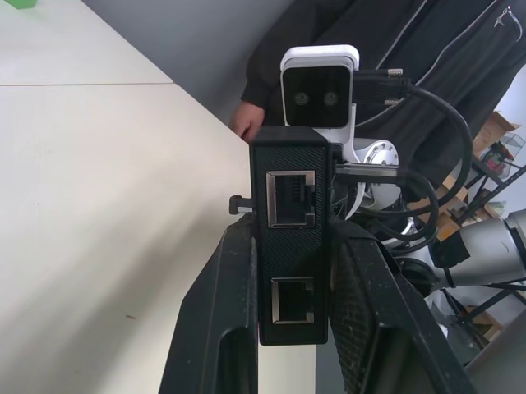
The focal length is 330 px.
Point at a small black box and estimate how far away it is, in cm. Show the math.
Pixel: (291, 171)
Endpoints: (255, 236), (327, 234)
Size in pixels = sqrt((327 - 255)**2 + (236 - 234)**2) = 72 px
Actual size ~ 1.9 cm
Distance = focal length * actual size / size in pixels = 330 * 1.9 / 72 = 8.7 cm
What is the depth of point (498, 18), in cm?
63.3
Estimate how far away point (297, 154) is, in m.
0.08
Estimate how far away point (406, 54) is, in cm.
66.4
